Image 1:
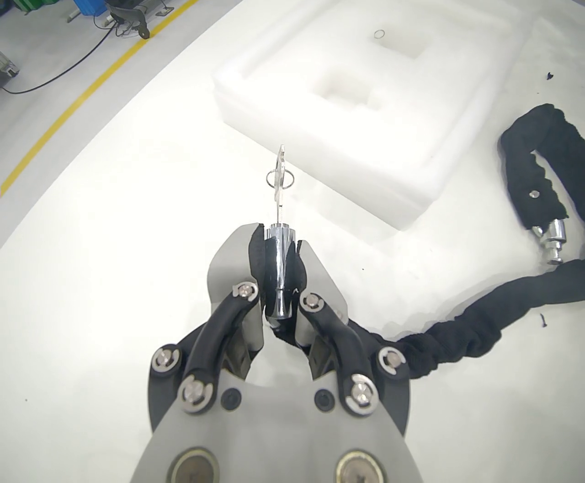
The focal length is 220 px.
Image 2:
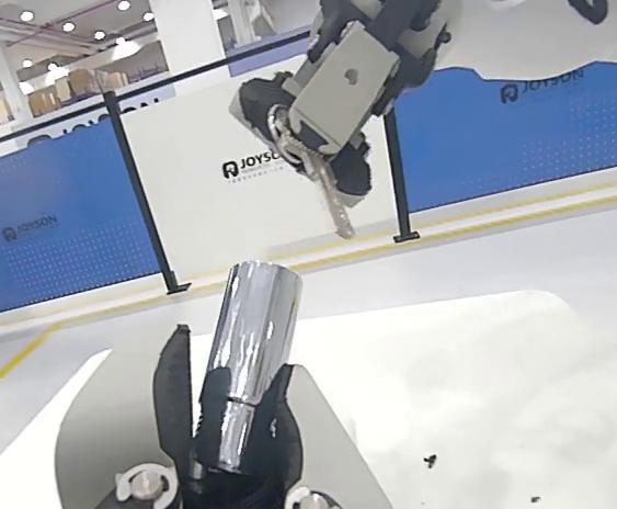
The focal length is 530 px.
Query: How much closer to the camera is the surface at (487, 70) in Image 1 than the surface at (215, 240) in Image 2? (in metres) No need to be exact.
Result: 3.10 m
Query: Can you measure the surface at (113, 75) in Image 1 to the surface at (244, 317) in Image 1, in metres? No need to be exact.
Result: Approx. 2.00 m
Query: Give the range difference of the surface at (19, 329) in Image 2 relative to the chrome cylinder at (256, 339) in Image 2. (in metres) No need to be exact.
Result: Approx. 3.21 m
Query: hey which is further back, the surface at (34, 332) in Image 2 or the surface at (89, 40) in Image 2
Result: The surface at (89, 40) in Image 2
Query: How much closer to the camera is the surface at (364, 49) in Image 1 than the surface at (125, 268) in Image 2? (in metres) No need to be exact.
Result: 3.12 m
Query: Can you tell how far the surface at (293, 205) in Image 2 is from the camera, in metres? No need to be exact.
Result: Approx. 3.21 m
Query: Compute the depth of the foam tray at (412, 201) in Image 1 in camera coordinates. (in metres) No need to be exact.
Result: Approx. 0.14 m
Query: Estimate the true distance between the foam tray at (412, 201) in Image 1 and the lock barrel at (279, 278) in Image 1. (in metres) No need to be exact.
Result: Approx. 0.11 m
